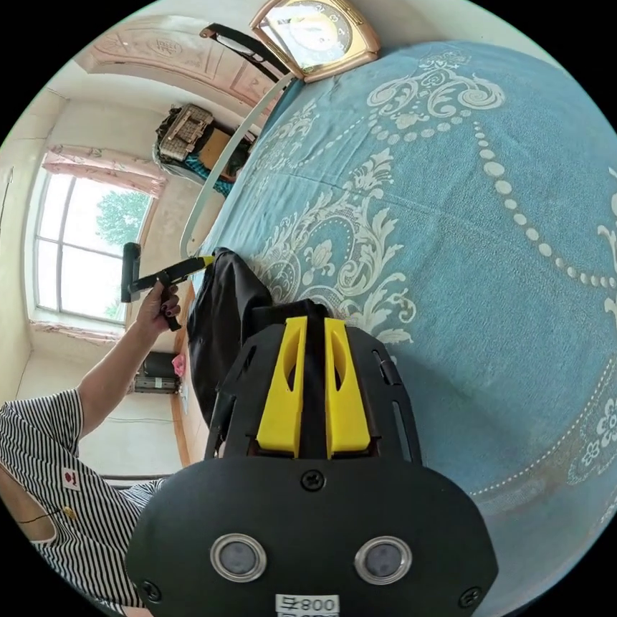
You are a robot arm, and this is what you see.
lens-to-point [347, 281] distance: 20.0 centimeters.
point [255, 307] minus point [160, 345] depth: -274.8 centimeters.
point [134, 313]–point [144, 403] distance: 163.0 centimeters.
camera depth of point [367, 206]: 20.0 centimeters.
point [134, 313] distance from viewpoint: 248.5 centimeters.
